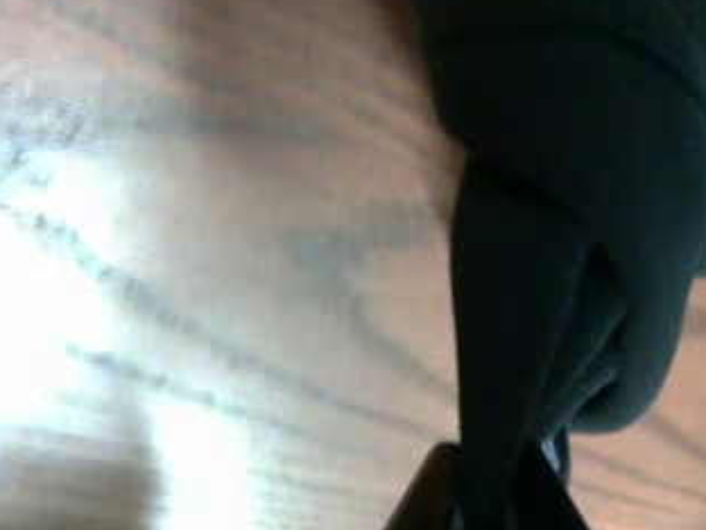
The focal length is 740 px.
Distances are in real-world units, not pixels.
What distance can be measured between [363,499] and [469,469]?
17.2 centimetres

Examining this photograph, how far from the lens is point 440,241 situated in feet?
0.732

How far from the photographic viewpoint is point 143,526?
0.769 ft

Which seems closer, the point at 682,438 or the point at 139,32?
the point at 139,32

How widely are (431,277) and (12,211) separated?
0.113m

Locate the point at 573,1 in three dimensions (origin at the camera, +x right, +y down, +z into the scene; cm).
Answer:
(6.2, -7.4, 19.5)

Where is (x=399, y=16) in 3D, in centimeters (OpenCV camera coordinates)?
(1.3, -6.8, 19.8)

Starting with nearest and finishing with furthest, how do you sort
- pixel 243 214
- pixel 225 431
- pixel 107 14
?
pixel 107 14 → pixel 243 214 → pixel 225 431

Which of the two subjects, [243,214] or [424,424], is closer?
[243,214]

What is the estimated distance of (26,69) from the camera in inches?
7.30

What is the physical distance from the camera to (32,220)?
19.8 cm

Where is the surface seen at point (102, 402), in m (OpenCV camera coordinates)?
(-0.067, 0.037, 0.218)

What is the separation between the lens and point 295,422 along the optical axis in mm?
233

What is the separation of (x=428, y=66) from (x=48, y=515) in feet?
0.544

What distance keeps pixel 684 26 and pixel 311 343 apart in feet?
0.480

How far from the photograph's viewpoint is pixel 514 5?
0.196 metres

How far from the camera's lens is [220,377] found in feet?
0.731

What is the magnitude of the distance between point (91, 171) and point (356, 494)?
5.10 inches

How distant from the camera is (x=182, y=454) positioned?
228 mm

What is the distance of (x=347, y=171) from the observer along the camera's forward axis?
210 mm

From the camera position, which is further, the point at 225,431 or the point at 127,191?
the point at 225,431

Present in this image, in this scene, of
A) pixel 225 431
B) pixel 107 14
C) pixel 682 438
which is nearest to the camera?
pixel 107 14

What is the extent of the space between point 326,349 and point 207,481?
53 millimetres
